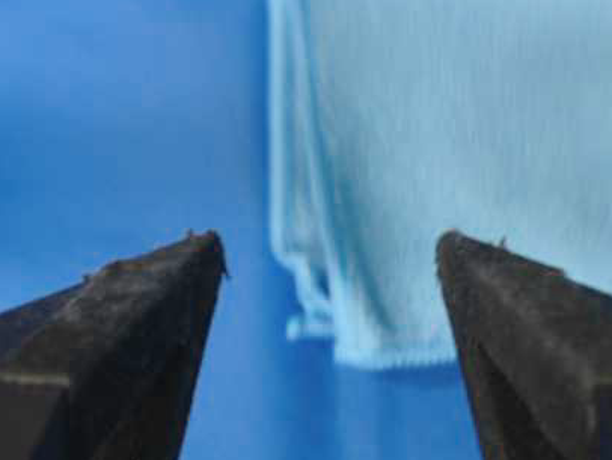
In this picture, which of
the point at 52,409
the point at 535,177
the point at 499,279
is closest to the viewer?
the point at 52,409

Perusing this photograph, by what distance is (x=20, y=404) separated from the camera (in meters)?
0.079

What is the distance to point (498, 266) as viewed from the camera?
126 millimetres

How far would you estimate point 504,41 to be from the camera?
26.5cm

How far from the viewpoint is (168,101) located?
0.292 meters

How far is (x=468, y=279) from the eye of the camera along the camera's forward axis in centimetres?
13.1

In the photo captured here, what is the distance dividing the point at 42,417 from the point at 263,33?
8.81 inches

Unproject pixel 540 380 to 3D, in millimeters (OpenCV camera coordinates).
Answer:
(23, 15, 96)

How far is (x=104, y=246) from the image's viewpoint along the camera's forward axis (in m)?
0.289

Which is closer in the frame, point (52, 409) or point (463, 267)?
point (52, 409)

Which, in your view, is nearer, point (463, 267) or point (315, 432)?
point (463, 267)

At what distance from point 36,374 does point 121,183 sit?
0.692 feet

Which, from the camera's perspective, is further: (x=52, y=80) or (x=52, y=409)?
(x=52, y=80)

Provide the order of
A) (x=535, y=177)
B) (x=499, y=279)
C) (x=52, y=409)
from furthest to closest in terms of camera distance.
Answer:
(x=535, y=177)
(x=499, y=279)
(x=52, y=409)

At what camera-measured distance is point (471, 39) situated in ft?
0.874

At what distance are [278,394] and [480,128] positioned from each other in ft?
0.301

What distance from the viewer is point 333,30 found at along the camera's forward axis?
27.5 cm

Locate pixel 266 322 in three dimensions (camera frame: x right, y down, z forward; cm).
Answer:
(-1.1, 2.6, 27.7)

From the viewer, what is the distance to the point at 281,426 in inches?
10.73

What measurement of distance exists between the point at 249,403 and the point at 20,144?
0.347 ft

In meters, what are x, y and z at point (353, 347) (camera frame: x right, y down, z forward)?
(0.013, 0.032, 0.266)

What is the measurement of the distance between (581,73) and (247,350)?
0.390 feet

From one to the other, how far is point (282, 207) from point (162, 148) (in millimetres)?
42
